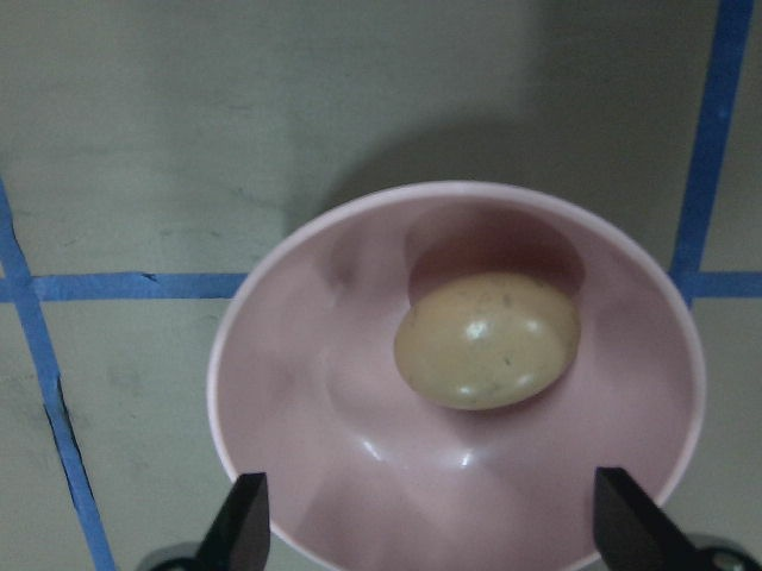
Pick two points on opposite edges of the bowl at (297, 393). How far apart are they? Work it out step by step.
Actual size ≈ 13.1 cm
Edge pixels: (207, 376), (705, 376)
Size in the image = 705 − 207 = 498 px
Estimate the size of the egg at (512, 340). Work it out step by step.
Actual size ≈ 5.8 cm
Edge pixels: (394, 340), (578, 340)
Size in the image = 578 − 394 = 184 px
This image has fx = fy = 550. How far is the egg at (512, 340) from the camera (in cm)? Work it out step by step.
Depth = focal length × actual size ÷ size in the image = 550 × 5.8 ÷ 184 = 17.3 cm
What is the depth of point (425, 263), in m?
0.185
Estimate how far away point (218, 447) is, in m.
0.159
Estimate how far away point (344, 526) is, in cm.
18.5
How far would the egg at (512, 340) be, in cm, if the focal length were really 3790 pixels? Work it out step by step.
Depth = focal length × actual size ÷ size in the image = 3790 × 5.8 ÷ 184 = 119.5 cm
